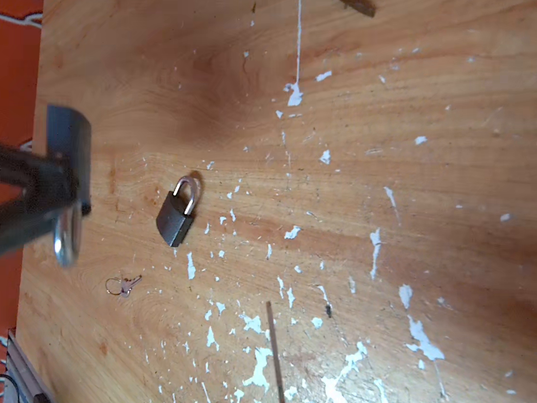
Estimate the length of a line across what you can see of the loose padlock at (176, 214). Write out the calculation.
Real size: about 5.4 cm
Opposite edges: (164, 241), (194, 176)
Size in pixels = sqrt((194 - 164)^2 + (241 - 176)^2) = 72 px
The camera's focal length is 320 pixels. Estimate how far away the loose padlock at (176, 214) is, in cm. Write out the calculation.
Distance from the camera = focal length * real size / size in pixels = 320 * 5.4 / 72 = 24.0 cm
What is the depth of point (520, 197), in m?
0.123
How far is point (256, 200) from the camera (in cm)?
21.1
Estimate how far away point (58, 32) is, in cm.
47.2
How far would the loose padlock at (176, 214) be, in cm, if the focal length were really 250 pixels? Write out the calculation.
Distance from the camera = focal length * real size / size in pixels = 250 * 5.4 / 72 = 18.8 cm
